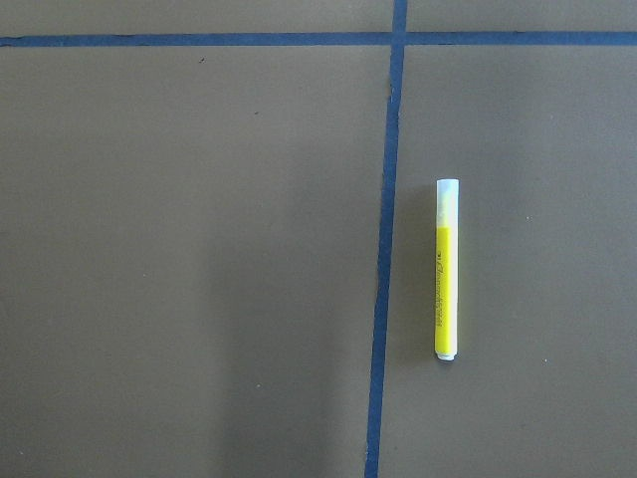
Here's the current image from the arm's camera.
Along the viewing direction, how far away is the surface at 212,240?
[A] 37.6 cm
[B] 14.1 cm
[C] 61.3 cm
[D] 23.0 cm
A
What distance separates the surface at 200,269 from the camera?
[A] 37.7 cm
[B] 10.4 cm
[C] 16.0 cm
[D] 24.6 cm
A
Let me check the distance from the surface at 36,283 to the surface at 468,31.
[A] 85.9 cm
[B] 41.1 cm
B
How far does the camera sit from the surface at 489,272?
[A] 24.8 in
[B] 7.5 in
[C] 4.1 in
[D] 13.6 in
D
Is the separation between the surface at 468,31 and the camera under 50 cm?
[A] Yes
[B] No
A
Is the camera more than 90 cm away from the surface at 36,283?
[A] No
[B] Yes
A
